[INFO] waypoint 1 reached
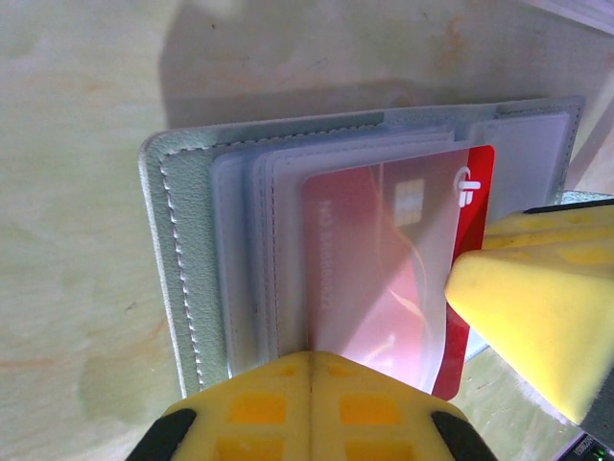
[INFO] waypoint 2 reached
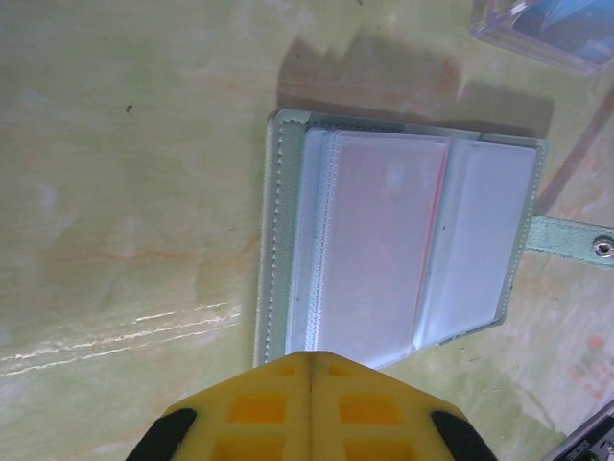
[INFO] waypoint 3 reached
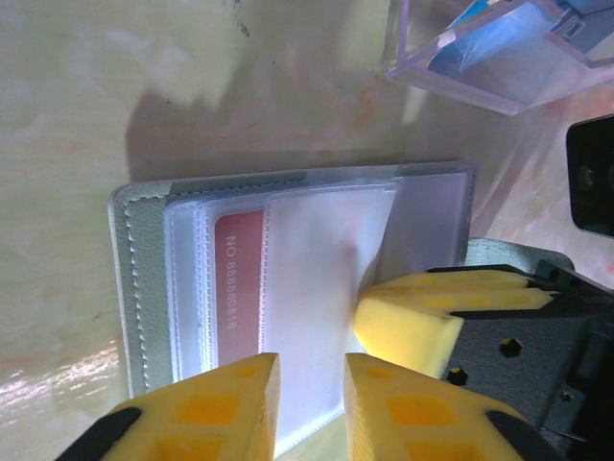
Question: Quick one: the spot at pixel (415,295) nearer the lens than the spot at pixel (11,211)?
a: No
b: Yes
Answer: a: No

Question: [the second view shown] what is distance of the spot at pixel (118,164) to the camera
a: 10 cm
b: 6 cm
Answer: a: 10 cm

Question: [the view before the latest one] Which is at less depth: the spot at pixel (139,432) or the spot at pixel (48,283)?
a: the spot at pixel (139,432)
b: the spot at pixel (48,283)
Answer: b: the spot at pixel (48,283)

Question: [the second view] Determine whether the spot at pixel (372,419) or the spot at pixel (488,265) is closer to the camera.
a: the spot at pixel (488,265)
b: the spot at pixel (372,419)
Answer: b: the spot at pixel (372,419)

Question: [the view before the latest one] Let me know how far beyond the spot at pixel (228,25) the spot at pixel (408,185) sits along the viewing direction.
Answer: 4 cm

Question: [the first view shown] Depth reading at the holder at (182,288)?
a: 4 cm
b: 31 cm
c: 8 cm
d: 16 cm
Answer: c: 8 cm

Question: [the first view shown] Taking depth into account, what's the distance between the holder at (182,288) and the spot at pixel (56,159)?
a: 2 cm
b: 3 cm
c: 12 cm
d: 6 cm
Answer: b: 3 cm

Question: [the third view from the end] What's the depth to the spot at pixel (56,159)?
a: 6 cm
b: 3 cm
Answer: a: 6 cm

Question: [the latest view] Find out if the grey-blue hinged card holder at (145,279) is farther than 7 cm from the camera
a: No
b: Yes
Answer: b: Yes

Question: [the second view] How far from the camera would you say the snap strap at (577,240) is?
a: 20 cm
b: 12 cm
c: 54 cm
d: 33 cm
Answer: a: 20 cm

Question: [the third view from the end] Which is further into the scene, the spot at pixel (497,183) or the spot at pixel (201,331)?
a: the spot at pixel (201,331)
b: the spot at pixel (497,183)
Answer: b: the spot at pixel (497,183)

